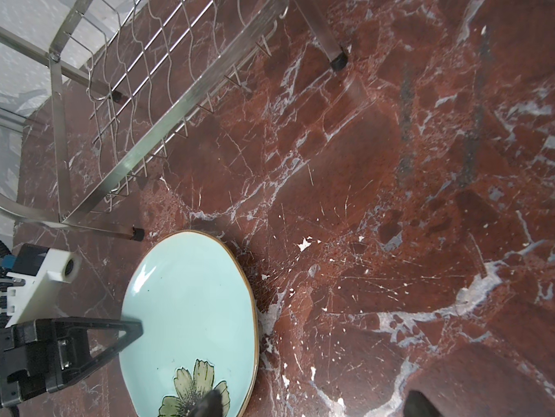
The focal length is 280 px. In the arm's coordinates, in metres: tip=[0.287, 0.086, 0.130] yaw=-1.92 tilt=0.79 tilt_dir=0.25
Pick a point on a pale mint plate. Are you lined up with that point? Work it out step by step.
Pale mint plate: pixel (188, 295)
Spot straight below the gripper: (391, 344)
Gap right in the picture ≈ -0.214 m
Gap up in the picture ≈ 0.034 m
Picture right, in the arm's axes = (cos(yaw), sin(yaw)) = (cos(-1.92), sin(-1.92)) = (-0.342, -0.940)
Picture up, in the arm's axes = (-sin(yaw), cos(yaw)) = (0.940, -0.342)
Move = gap right × picture right + gap up × picture up = -0.214 × (-0.342, -0.940) + 0.034 × (0.940, -0.342) = (0.105, 0.190) m
New position = tip + move = (0.287, 0.086) + (0.105, 0.190) = (0.392, 0.276) m
Distance to move = √(0.105² + 0.190²) = 0.217 m
Lined up (within 0.02 m)? 0.217 ≥ 0.02, so no
